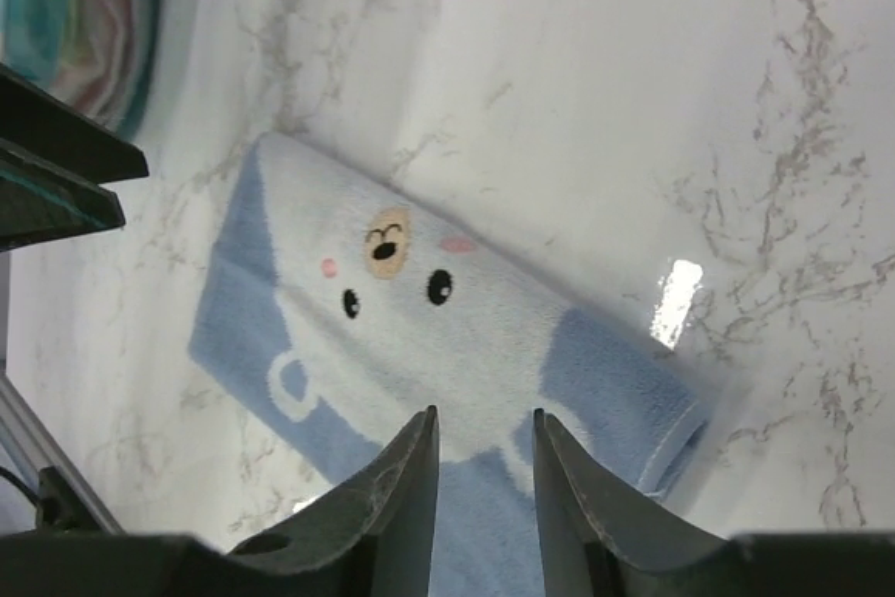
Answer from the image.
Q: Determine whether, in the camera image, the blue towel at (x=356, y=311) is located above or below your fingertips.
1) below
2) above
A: 2) above
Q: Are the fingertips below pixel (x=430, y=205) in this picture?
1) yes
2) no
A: 1) yes
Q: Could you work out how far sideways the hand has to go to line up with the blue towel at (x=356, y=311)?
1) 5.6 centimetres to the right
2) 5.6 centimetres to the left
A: 2) 5.6 centimetres to the left
